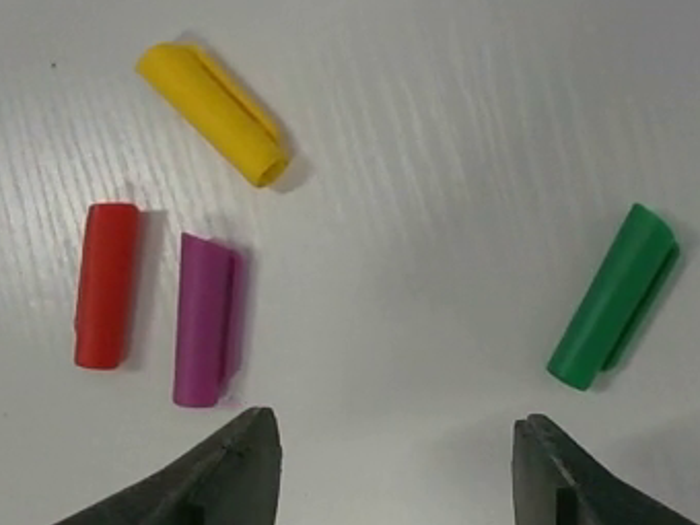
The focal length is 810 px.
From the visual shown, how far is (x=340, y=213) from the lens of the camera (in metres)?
0.20

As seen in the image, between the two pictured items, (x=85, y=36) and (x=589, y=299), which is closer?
(x=589, y=299)

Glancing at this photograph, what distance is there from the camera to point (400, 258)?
193 millimetres

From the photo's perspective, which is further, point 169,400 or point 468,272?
point 169,400

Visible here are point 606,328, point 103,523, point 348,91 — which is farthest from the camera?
point 348,91

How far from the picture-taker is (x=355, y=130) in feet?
0.65

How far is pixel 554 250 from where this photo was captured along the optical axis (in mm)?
183

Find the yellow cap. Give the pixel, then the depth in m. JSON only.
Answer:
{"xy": [217, 114], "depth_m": 0.197}

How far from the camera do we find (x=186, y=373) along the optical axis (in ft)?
0.65

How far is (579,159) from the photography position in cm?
18.2

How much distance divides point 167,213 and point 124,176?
15 millimetres

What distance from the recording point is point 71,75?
218 millimetres

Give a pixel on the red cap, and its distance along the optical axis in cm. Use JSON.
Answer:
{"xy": [108, 287], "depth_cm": 20.6}

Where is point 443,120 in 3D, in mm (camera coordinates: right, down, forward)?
(22, -33, 191)

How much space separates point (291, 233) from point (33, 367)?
79 mm

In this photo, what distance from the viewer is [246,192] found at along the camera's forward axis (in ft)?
0.67

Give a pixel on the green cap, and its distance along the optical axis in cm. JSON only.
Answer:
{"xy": [614, 295], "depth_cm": 17.2}

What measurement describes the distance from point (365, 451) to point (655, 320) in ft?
0.25

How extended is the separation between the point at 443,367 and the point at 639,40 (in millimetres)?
86

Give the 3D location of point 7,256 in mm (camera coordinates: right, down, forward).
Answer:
(-90, -1, 222)
